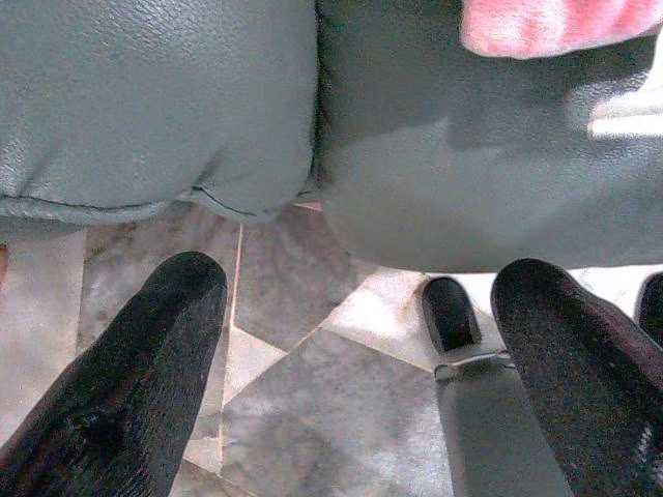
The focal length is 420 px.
Q: How much greater is the camera distance to the spot at 274,466 than to the spot at 629,173 (cm)?
A: 48.9
Q: Between the spot at 270,451 and the spot at 87,320, how far is it (cm)?
A: 39.6
Q: How far away does the spot at 270,451 sit from the point where this was shot (cm)?
A: 66.9
Q: In three-dimensional space, how far apart are the spot at 629,173 and the spot at 602,451 (cm)?
A: 15.4
